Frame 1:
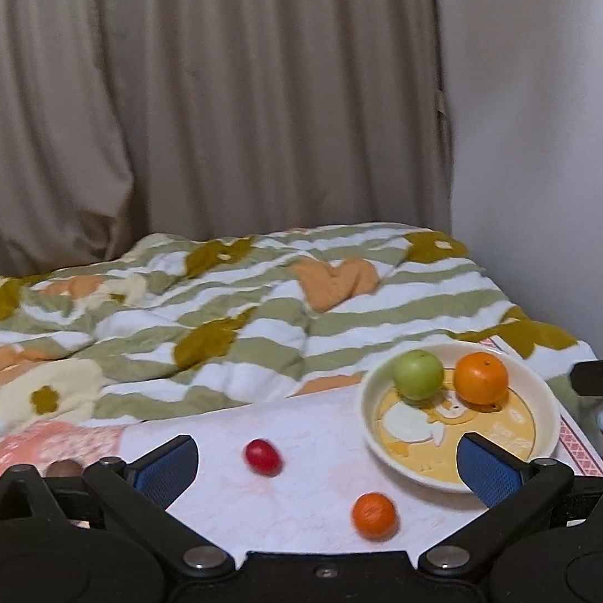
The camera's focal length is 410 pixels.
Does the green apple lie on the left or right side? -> right
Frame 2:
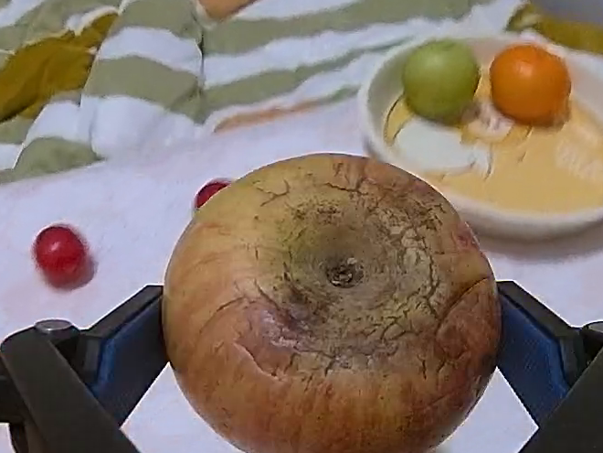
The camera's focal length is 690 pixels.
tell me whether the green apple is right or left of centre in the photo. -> right
